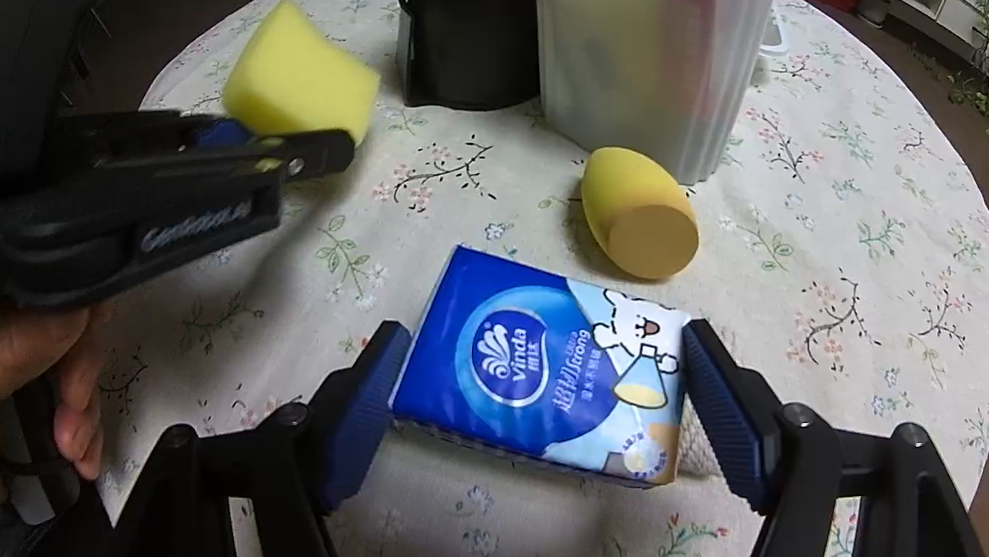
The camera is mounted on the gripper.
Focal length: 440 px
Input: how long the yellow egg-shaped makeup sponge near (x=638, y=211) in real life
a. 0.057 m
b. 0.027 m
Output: a. 0.057 m
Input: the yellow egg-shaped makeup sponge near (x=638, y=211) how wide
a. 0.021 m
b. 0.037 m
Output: b. 0.037 m
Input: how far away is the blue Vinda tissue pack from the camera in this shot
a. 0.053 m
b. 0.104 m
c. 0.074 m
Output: b. 0.104 m
